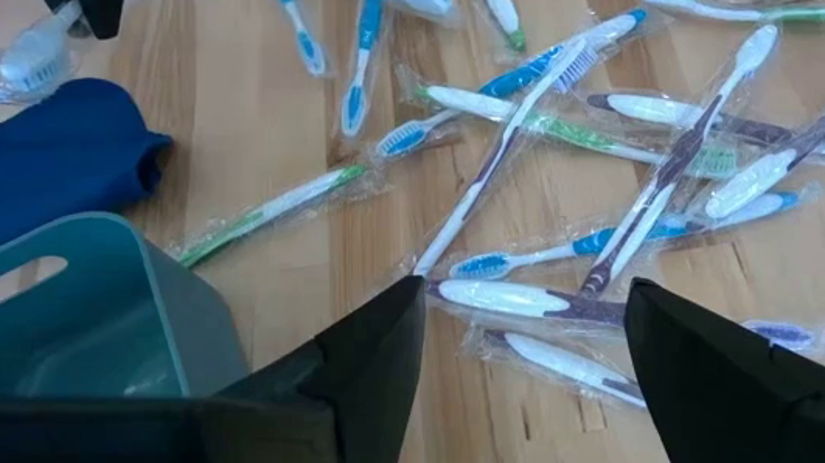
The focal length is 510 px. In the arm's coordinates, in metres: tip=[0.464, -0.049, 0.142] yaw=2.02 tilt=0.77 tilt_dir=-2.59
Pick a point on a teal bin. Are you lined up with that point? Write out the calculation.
Teal bin: pixel (117, 331)
Going straight down, the gripper lands at: (532, 366)
Gap right in the picture ≈ -0.224 m
Gap up in the picture ≈ 0.020 m
Picture right, in the arm's axes = (cos(yaw), sin(yaw)) = (cos(2.02), sin(2.02)) = (-0.434, 0.901)
Picture up, in the arm's axes = (-sin(yaw), cos(yaw)) = (-0.901, -0.434)
Move = gap right × picture right + gap up × picture up = -0.224 × (-0.434, 0.901) + 0.020 × (-0.901, -0.434) = (0.079, -0.211) m
New position = tip + move = (0.464, -0.049) + (0.079, -0.211) = (0.543, -0.260) m
Length of the move = √(0.079² + (-0.211)²) = 0.225 m
Lined up (within 0.02 m)? 0.225 ≥ 0.02, so no
